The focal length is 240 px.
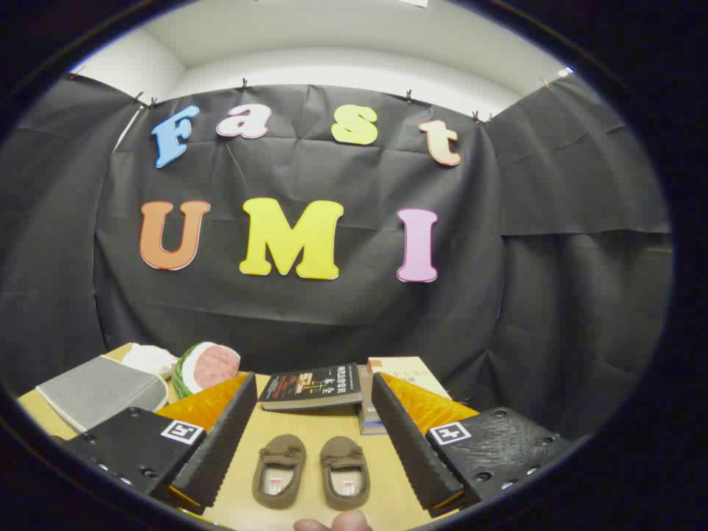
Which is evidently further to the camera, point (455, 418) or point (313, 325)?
point (313, 325)

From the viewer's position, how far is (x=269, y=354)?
777mm

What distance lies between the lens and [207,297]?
742mm

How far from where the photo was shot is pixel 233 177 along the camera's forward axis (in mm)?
769

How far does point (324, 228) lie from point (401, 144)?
0.541 meters

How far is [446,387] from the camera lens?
2.920 feet

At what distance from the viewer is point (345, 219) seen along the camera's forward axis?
0.837 metres

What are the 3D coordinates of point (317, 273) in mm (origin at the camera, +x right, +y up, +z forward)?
(-126, -34, 820)

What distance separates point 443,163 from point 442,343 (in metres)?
0.871

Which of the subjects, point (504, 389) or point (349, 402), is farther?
point (504, 389)

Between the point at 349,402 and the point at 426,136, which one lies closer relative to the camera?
the point at 349,402

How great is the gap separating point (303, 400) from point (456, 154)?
47.68 inches

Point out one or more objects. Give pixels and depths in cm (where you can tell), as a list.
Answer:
- watermelon-slice cushion [206, 366]: 45.9 cm
- dark-covered book [312, 386]: 53.0 cm
- grey fabric storage box [96, 390]
- wooden tabletop [318, 431]: 41.9 cm

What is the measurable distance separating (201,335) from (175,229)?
1.604ft

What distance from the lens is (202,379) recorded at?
414 mm

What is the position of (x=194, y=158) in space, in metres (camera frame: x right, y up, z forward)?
(-0.653, 0.532, 0.732)

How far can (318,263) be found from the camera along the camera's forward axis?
82.2 centimetres

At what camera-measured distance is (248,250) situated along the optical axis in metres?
0.782
